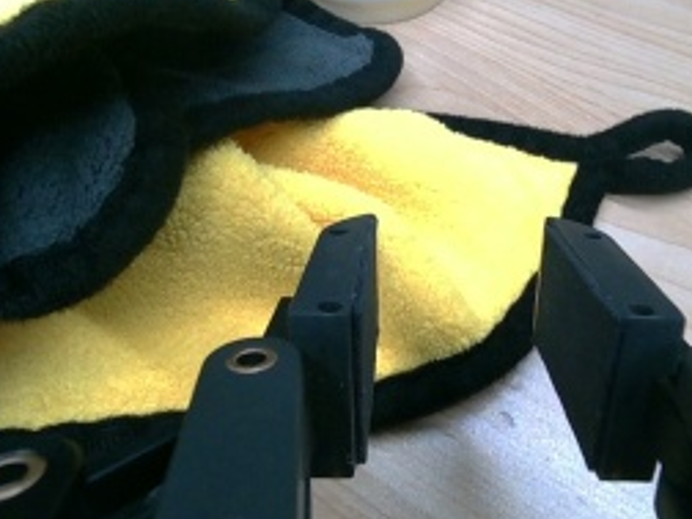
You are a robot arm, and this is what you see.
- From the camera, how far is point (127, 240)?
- 110 mm.
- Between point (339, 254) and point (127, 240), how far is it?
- 42 mm.
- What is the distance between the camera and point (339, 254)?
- 91 mm.
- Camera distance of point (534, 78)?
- 191 mm.
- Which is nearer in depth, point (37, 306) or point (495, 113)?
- Point (37, 306).
